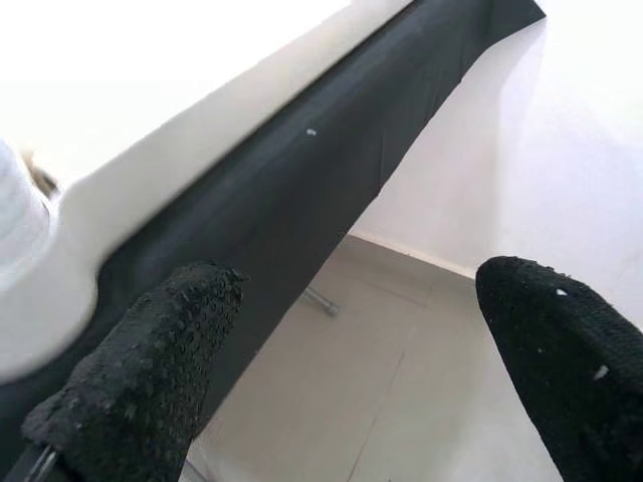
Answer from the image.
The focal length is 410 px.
the depth at pixel (179, 282)? (in mm)
80
Compute the depth of pixel (551, 103) in camera coordinates. (in mm)
674
I'm wondering how far pixel (541, 101) is from pixel (588, 439). (in mm)
744
Range to pixel (526, 367)? (in mm)
81
distance from camera to pixel (240, 166)? (in mm)
198
